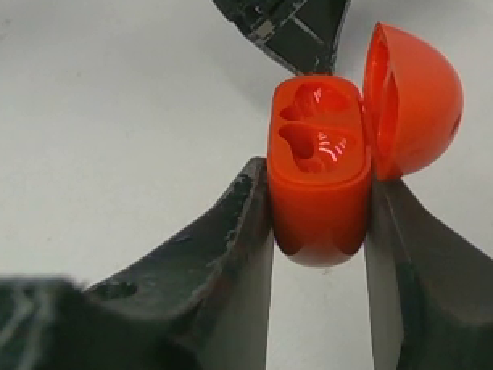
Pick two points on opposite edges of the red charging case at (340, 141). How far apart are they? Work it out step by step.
Actual span ~ 4.7 cm
Edge pixels: (274, 217), (427, 43)
Span in the image = sqrt((427 - 274)**2 + (217 - 43)**2) = 232 px
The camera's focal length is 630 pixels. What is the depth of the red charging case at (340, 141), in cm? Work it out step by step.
Depth = focal length * actual span / span in the image = 630 * 4.7 / 232 = 12.8 cm
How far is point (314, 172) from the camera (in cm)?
12.0
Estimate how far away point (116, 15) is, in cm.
47.2
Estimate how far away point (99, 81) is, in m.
0.423
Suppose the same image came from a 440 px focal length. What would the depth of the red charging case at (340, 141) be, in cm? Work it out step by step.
Depth = focal length * actual span / span in the image = 440 * 4.7 / 232 = 8.9 cm
